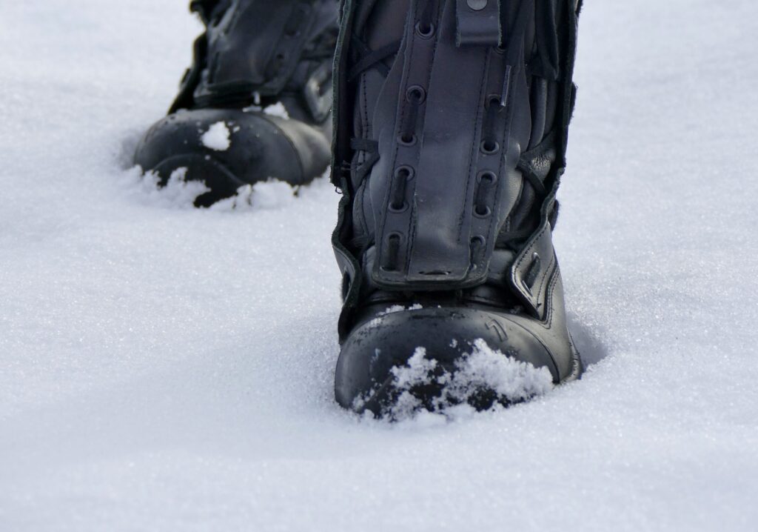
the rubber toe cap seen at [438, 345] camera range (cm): 73.7
